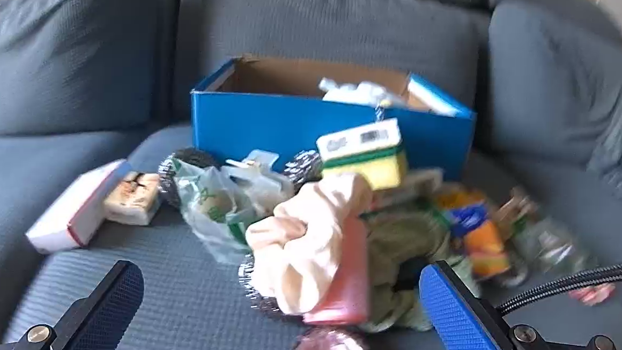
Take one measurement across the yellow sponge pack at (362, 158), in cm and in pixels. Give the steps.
Physical size ~ 7.3 cm
Edges: (323, 167), (405, 150)
Apparent size = sqrt((405 - 323)**2 + (167 - 150)**2) = 84 px
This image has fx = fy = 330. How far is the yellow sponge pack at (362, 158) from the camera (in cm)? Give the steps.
Distance from the camera = focal length * physical size / apparent size = 330 * 7.3 / 84 = 28.7 cm
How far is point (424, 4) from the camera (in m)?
0.571
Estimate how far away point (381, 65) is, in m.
0.549
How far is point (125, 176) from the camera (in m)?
0.378
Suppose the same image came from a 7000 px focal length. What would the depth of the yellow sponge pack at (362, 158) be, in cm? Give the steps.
Distance from the camera = focal length * physical size / apparent size = 7000 * 7.3 / 84 = 608.3 cm
